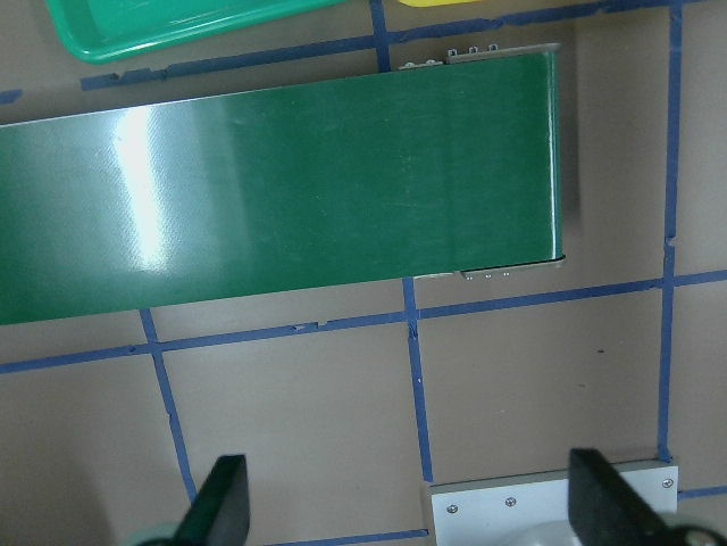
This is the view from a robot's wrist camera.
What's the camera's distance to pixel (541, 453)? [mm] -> 535
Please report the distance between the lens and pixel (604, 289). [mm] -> 484
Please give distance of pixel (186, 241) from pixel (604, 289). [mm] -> 366
